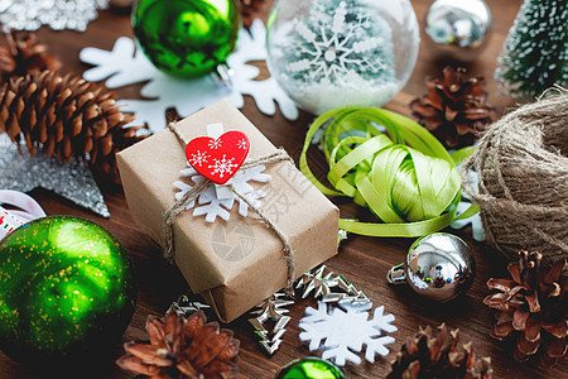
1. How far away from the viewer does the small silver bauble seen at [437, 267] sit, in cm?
~46.6 centimetres.
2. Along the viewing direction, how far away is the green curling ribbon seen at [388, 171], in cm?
~50.7 centimetres.
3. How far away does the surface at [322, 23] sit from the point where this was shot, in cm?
~52.4 centimetres.
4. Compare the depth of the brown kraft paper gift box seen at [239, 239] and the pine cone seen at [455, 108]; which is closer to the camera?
The brown kraft paper gift box.
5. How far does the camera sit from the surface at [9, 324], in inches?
~16.7 inches.
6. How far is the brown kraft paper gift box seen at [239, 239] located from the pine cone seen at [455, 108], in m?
~0.174 metres.
